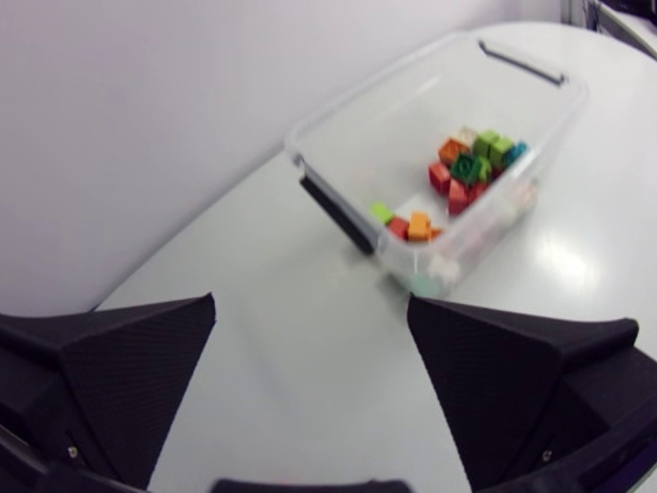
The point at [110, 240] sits 46.7 centimeters from the camera.
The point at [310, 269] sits 41.0 centimeters from the camera.
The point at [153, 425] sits 6.1 centimeters from the camera.
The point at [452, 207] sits 36.7 centimeters from the camera.
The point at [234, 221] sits 50.1 centimeters from the camera.
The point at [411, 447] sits 26.0 centimeters from the camera.
